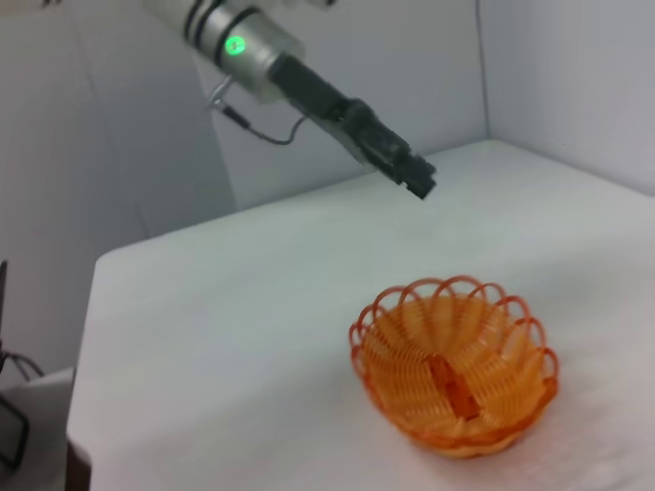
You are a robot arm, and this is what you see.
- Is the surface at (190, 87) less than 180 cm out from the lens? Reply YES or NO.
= YES.
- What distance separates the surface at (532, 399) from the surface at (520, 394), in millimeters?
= 21
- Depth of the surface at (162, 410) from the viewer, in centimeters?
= 49.3
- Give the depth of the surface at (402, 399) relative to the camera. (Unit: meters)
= 0.426
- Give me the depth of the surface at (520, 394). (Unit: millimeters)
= 397
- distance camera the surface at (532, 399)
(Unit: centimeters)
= 37.7
